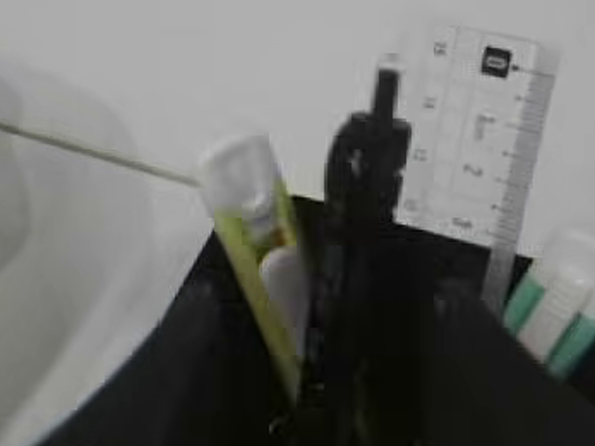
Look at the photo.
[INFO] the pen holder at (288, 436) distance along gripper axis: 0.025 m
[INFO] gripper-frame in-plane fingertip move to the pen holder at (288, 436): left 0.006 m, down 0.049 m
